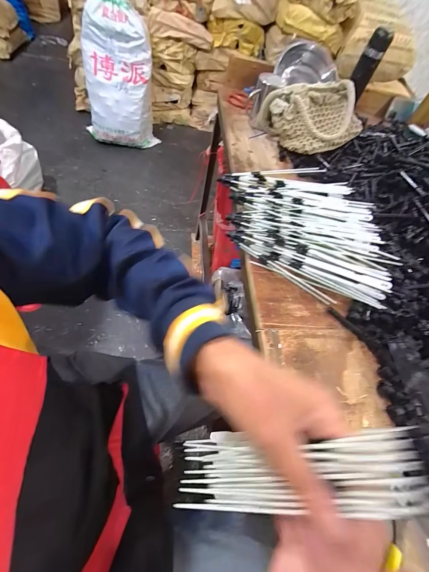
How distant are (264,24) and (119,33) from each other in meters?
0.91

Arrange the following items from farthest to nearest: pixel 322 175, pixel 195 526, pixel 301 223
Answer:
pixel 322 175 → pixel 301 223 → pixel 195 526

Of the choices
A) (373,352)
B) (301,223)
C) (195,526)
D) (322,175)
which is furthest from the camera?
(322,175)

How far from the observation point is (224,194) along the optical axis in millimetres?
1122

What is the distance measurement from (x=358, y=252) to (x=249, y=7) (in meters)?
1.88

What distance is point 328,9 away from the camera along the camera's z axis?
1360 millimetres

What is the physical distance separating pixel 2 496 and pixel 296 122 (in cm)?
85.3

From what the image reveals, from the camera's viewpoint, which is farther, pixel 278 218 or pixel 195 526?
pixel 278 218

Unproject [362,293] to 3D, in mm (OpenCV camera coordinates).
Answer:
(255, 12, 441)

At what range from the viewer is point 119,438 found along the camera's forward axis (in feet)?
1.39

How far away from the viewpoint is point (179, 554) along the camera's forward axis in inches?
13.31

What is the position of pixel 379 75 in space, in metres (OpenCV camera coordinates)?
(0.955, -1.222, 1.476)

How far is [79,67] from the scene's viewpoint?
64.15 inches

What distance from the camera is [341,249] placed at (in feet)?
1.58

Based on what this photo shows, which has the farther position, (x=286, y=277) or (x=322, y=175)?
(x=322, y=175)

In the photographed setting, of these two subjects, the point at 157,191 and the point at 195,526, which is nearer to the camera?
the point at 195,526

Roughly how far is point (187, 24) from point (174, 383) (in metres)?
2.02

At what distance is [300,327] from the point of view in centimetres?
43.4

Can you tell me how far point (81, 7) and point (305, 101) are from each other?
5.073 ft

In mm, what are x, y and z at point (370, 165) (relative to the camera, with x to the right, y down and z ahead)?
(424, -327, 691)

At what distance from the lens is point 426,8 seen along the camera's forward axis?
1.65 meters

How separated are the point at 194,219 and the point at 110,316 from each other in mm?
764

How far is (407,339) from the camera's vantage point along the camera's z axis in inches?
16.04
